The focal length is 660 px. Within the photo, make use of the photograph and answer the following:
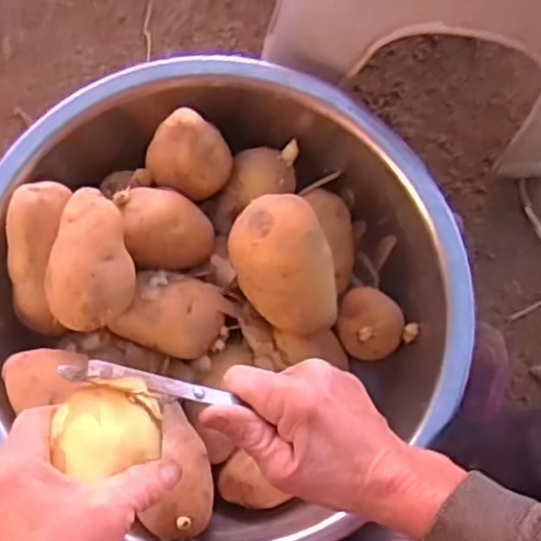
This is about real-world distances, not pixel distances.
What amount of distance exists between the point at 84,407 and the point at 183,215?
229mm

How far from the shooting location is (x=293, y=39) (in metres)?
0.588

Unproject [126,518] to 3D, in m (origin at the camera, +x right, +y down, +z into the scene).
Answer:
(-0.068, 0.117, 0.294)

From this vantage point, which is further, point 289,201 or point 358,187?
point 358,187

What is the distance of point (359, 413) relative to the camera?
1.215 ft

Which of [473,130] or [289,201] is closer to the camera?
[289,201]

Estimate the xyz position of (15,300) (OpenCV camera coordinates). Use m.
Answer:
(-0.205, 0.024, 0.514)

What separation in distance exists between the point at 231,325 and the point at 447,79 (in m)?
0.336

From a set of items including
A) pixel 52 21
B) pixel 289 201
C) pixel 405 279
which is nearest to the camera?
pixel 289 201

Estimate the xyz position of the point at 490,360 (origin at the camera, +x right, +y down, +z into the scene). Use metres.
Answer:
(0.192, 0.083, 0.607)

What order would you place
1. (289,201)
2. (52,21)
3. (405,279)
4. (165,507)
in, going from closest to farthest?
(165,507)
(289,201)
(405,279)
(52,21)

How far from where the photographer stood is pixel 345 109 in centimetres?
55.1

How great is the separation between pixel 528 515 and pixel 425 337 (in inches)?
9.43

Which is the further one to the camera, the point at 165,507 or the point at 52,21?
the point at 52,21

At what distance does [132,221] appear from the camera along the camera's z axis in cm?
50.6

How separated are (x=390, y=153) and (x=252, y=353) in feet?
0.636

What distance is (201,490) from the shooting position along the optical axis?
468 mm

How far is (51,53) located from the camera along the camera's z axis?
0.655 m

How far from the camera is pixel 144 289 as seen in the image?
1.717 feet

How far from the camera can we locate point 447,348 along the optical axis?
535 mm

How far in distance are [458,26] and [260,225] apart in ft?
0.602

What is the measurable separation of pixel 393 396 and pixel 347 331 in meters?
0.067

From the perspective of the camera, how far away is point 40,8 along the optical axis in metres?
0.659
